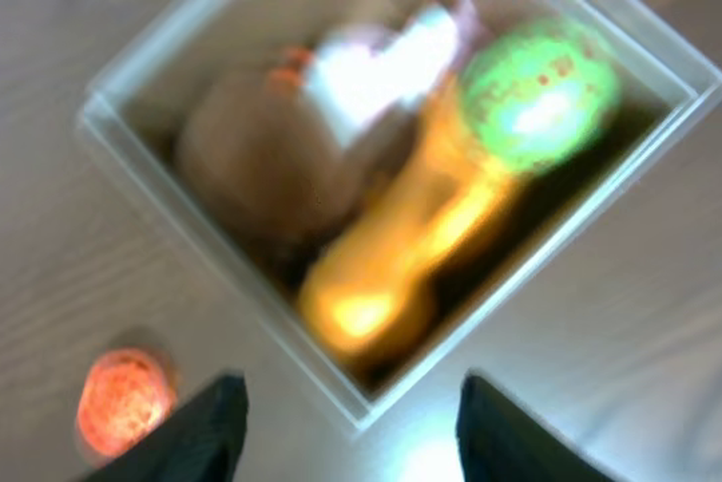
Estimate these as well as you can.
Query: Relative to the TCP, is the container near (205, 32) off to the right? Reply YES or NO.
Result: NO
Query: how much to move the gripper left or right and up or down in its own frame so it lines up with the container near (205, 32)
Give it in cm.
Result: 6.8cm to the left, 7.1cm up
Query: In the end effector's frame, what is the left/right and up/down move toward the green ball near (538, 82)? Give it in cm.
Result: 7.9cm to the right, 5.3cm up
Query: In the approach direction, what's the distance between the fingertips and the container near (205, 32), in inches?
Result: 6.6in
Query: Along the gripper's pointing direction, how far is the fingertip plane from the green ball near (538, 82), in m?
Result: 0.114m
